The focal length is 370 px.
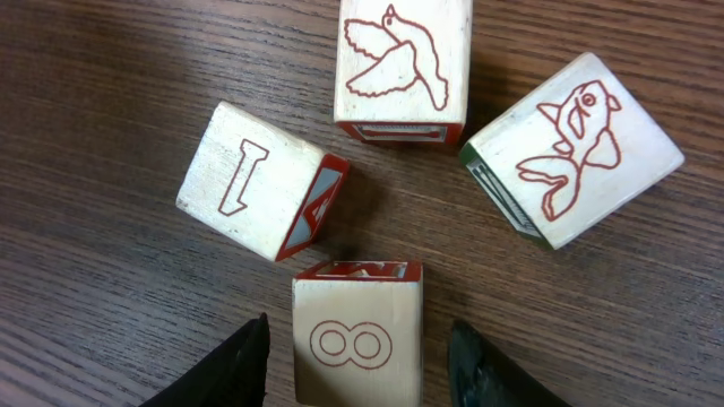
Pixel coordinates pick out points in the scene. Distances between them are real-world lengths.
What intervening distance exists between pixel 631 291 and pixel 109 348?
168 millimetres

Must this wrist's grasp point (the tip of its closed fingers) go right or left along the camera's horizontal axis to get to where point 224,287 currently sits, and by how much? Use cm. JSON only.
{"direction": "left", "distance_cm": 4.4}

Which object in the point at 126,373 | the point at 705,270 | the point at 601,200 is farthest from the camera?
the point at 126,373

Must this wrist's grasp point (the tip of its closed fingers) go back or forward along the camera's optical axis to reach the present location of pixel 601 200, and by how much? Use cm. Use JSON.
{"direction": "back", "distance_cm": 2.2}

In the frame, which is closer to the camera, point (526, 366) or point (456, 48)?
point (456, 48)

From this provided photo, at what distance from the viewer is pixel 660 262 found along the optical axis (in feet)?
0.322

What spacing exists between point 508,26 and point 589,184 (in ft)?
0.188

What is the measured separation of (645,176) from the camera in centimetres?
7.2

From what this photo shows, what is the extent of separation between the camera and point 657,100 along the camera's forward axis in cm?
9.9

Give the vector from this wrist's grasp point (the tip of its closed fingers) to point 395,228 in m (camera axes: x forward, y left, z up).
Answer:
(0.017, -0.011, 0.027)

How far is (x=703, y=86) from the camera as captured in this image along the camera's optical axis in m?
0.097

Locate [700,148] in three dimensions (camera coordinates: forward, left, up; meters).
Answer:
(0.097, -0.091, 0.014)

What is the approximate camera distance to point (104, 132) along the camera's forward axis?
0.130m

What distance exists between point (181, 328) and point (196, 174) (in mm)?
64

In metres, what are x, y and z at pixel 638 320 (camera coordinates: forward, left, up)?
(0.099, -0.077, -0.032)

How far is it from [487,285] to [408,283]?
3.8 centimetres

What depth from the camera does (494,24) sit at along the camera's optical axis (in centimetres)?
10.6

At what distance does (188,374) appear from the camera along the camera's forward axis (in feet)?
0.212

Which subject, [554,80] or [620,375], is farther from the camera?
[620,375]

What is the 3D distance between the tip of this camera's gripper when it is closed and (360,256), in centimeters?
2.6

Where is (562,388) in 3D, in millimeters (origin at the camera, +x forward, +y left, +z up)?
(103, -58, -53)

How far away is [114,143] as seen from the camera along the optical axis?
0.129m

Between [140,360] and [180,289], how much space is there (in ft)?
0.097

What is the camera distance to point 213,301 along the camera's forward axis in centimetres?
12.2

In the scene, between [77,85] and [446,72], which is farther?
[77,85]

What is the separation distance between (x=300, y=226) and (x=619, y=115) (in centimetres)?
7.3

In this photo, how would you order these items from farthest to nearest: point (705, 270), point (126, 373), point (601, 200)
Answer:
point (126, 373), point (705, 270), point (601, 200)
